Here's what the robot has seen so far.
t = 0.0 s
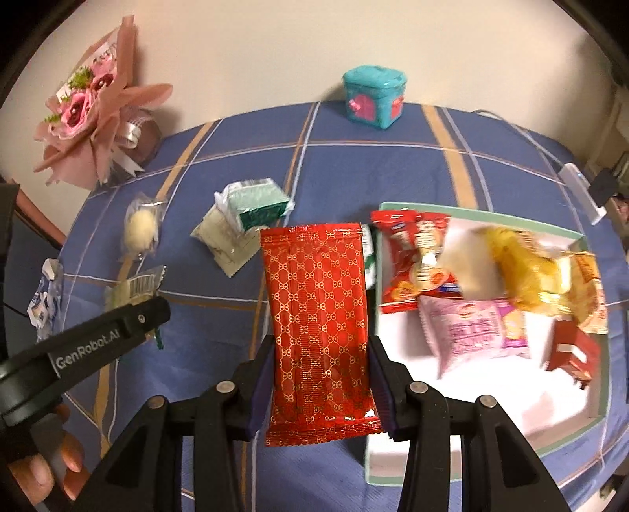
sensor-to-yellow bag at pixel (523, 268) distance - 140mm
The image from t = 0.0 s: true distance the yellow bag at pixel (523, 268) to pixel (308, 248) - 169mm
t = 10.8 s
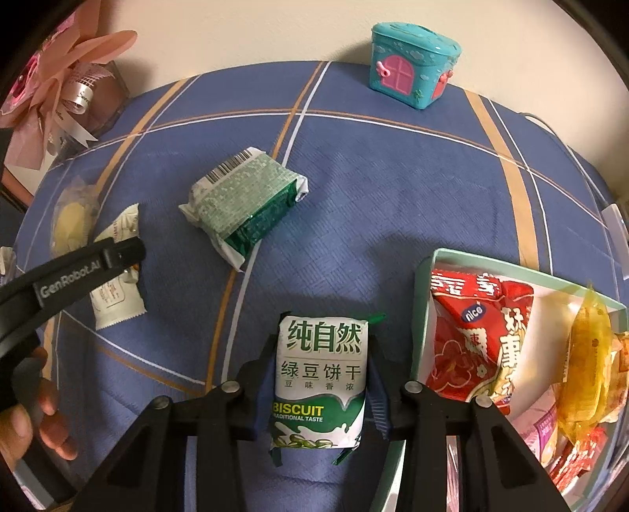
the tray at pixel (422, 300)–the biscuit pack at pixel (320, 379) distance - 60mm
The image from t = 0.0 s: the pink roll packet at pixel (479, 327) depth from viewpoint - 144mm
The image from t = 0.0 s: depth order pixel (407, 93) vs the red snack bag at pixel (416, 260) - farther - pixel (407, 93)
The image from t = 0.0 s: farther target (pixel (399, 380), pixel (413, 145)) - pixel (413, 145)
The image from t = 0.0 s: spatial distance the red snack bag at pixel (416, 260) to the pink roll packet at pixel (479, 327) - 69mm
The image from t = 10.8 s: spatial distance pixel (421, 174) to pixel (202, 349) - 184mm
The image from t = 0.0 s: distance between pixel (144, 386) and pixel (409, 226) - 305mm
